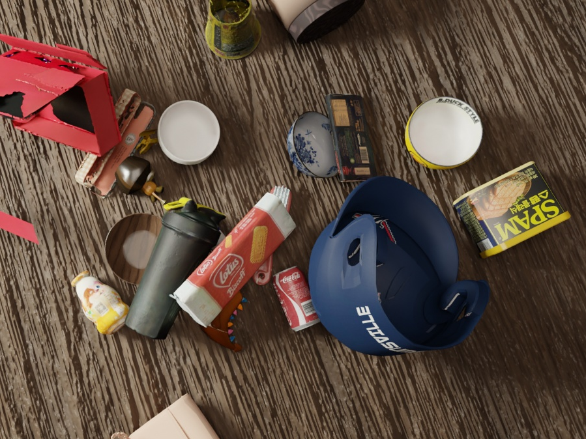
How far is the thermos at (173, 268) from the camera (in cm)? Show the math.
Edges: (200, 206), (140, 334)
Actual size across the line of sight ≈ 22.2 cm
Apparent size = √((200 − 140)² + (334 − 206)²) = 141 px
Focal length ≈ 600 px
Depth = focal length × actual size ÷ apparent size = 600 × 22.2 ÷ 141 = 94.5 cm
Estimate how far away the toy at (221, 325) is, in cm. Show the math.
Edges: (208, 337), (246, 300)
Actual size across the line of sight ≈ 8.6 cm
Apparent size = √((246 − 208)² + (337 − 300)²) = 53 px
Depth = focal length × actual size ÷ apparent size = 600 × 8.6 ÷ 53 = 97.4 cm
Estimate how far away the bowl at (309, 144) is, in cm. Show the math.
Edges: (312, 111), (312, 176)
Actual size across the line of sight ≈ 10.9 cm
Apparent size = 176 − 111 = 65 px
Depth = focal length × actual size ÷ apparent size = 600 × 10.9 ÷ 65 = 100.6 cm
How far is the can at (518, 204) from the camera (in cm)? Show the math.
Edges: (468, 230), (551, 189)
Actual size across the line of sight ≈ 14.8 cm
Apparent size = √((551 − 468)² + (230 − 189)²) = 93 px
Depth = focal length × actual size ÷ apparent size = 600 × 14.8 ÷ 93 = 95.5 cm
